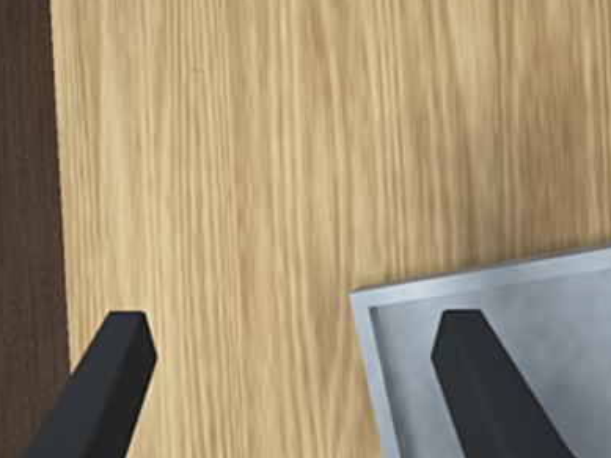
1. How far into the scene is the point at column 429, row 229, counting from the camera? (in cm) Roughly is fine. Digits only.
22
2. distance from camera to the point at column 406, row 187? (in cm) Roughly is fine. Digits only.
22
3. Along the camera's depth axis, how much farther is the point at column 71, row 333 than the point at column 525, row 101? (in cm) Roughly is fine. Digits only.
7
